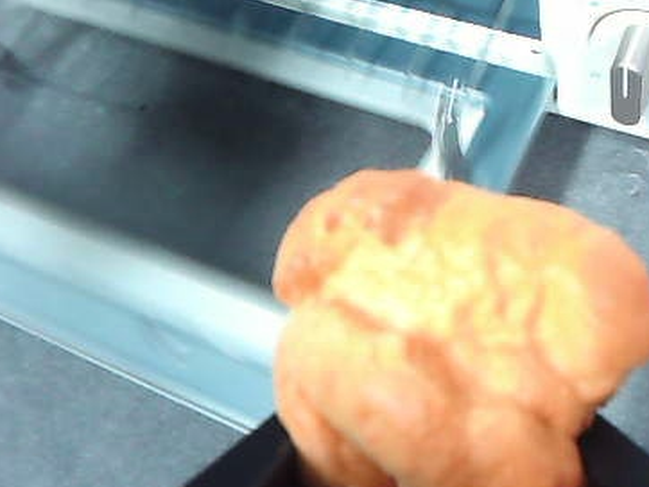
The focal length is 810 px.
1. Quick one: depth of the surface at (499, 215)? I need it in m. Round it. Number only.
0.10
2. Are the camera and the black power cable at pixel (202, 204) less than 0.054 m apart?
Not found.
3. is the surface at (146, 324) further away than 0.48 m from cam
No.
4. What is the distance between the camera and the bread at pixel (452, 353)? I need it in m. Round it. Number only.
0.09
